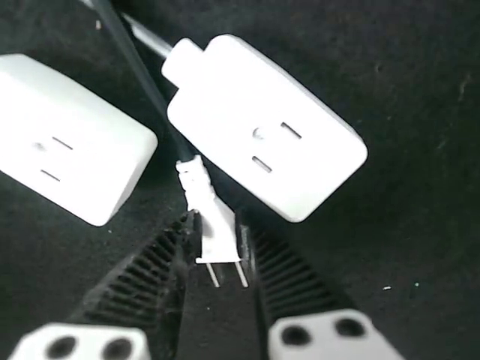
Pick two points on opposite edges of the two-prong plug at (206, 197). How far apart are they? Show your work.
True span ~ 4.0 cm
Opposite edges: (198, 155), (220, 263)
Span in the image = sqrt((220 - 198)**2 + (263 - 155)**2) = 110 px
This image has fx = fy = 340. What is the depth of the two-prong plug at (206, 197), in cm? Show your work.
Distance = focal length * true span / span in the image = 340 * 4.0 / 110 = 12.4 cm
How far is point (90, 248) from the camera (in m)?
0.134
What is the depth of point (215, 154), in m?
0.087
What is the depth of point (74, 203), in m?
0.097
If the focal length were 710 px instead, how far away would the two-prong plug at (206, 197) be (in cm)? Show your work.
Distance = focal length * true span / span in the image = 710 * 4.0 / 110 = 25.8 cm
